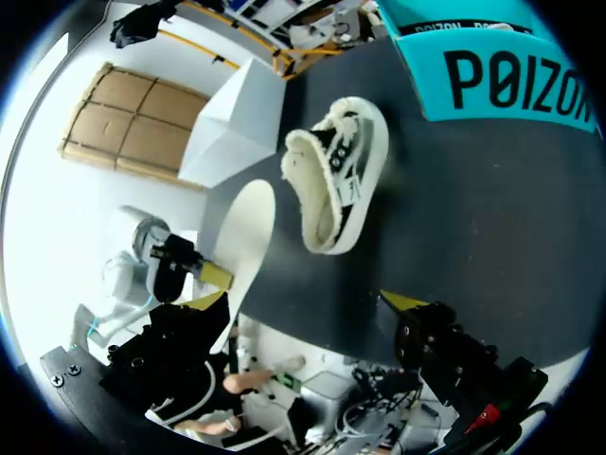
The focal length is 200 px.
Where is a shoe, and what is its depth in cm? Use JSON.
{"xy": [336, 185], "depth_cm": 23.2}
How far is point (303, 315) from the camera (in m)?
0.33
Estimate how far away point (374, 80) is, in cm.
30.8
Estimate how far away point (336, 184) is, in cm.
23.2
